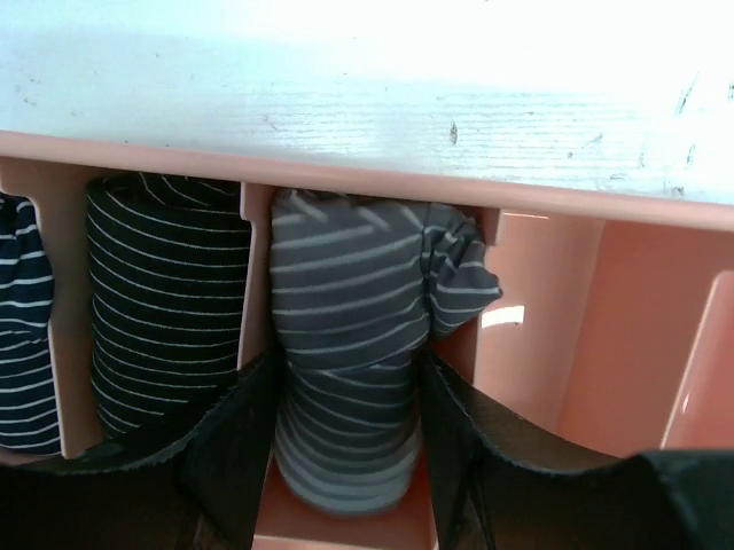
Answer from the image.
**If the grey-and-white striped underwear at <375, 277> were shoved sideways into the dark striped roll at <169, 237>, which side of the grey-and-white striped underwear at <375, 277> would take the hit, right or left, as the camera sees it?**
left

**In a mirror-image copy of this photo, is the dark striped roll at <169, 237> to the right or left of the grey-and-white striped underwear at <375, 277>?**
right

